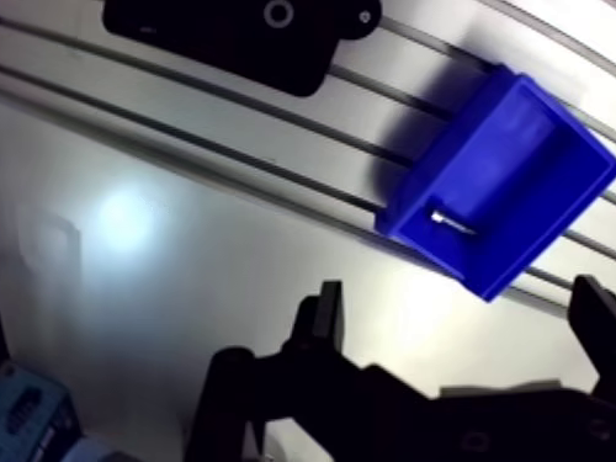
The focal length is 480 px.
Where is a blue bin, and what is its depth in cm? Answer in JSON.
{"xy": [425, 181], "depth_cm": 32.8}
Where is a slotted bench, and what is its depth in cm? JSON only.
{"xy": [201, 245], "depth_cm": 43.2}
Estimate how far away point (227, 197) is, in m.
0.404
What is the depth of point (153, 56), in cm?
35.0
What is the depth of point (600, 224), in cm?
40.1
